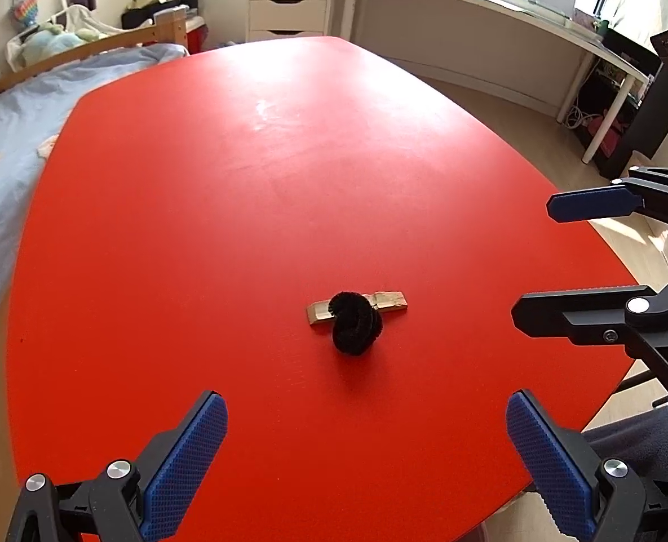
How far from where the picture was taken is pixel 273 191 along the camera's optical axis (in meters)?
0.269

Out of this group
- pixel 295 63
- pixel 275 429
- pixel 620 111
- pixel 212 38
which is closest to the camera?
pixel 275 429

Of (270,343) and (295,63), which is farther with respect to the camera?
(295,63)

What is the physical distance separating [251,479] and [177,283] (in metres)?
0.130

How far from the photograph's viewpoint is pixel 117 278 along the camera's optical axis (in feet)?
0.692

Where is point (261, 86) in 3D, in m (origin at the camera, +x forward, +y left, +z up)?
(0.405, 0.099, 0.243)

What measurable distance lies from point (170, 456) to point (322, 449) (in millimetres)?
96

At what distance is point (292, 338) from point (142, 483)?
132 mm

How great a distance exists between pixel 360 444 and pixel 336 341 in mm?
56

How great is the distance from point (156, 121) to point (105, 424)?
0.338 m

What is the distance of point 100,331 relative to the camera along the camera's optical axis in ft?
0.607

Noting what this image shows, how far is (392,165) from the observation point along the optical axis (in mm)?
302

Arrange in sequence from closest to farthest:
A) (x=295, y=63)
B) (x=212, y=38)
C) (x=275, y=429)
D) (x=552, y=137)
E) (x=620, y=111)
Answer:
(x=275, y=429), (x=295, y=63), (x=620, y=111), (x=552, y=137), (x=212, y=38)

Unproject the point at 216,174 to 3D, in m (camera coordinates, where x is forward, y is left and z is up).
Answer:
(0.281, 0.102, 0.084)

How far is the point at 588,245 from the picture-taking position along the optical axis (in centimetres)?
26.2

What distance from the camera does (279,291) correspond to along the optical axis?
21.2 cm

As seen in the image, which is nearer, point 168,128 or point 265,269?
point 265,269

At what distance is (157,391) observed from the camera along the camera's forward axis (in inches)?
6.54

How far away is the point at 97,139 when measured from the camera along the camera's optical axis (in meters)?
0.332

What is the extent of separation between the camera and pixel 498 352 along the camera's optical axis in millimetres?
191

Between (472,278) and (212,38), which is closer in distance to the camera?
(472,278)

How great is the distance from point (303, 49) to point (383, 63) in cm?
14.7

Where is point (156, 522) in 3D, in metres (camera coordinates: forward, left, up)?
(0.058, 0.044, -0.057)
